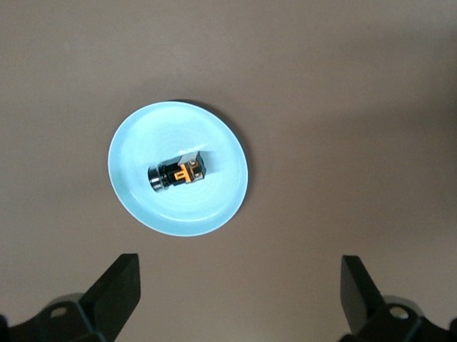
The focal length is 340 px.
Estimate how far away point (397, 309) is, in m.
0.10
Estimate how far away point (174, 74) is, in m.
0.42
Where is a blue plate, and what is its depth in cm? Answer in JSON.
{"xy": [162, 131], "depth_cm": 43.9}
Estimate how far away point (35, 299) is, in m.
0.55
